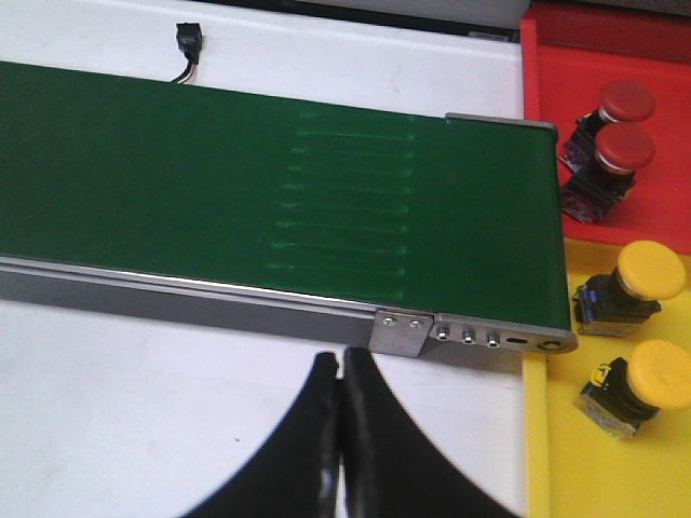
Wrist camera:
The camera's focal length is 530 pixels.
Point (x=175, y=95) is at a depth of 376 millimeters.
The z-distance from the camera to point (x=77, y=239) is 317 millimeters.
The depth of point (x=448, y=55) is 508 millimeters.
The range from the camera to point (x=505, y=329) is 297 millimeters.
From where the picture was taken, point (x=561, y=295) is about 309 millimeters away.
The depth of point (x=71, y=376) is 348 millimeters.
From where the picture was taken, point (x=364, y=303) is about 305 millimeters away.
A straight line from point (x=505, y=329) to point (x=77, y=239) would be 254 millimeters long.
